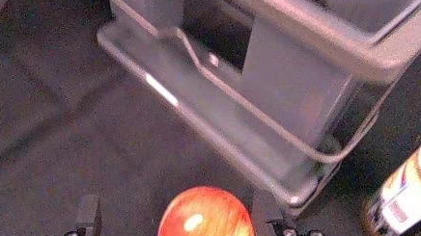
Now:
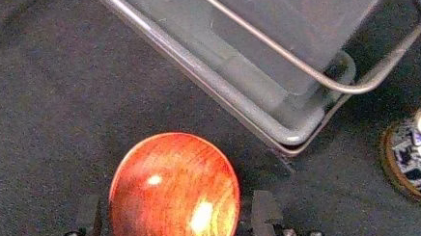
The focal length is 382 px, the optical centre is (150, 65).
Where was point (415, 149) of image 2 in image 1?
[381, 211]
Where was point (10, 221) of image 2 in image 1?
out of view
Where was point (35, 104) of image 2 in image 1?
[101, 163]
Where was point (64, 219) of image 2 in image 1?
out of view
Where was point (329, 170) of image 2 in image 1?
[324, 230]
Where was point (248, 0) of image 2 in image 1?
[262, 97]
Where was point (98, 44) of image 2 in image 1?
[149, 122]
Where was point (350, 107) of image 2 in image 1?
[340, 182]
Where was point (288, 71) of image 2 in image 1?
[289, 147]
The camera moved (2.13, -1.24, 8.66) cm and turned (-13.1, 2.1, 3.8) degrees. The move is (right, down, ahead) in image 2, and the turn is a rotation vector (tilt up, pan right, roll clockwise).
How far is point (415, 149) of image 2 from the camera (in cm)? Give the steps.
Same point in image 1: (381, 211)
Lens distortion: small
Corrected for the turn = (381, 211) rotated by (13.1, -2.1, -3.8) degrees = (357, 102)
Parallax in x = 357 − 415 = -58 px
Pixels from centre = 357 − 150 = 207 px
Depth = (focal length × move right − pixels from centre × move ahead) / parallax = (382 × 2.13 − 207 × 8.66) / (-58) = (813.66 − 1792.62) / (-58) = -978.96 / (-58) = 16.9 cm
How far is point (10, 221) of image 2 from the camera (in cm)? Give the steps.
Same point in image 1: out of view, so can't triangulate
Depth by eye ≈ 20.1 cm
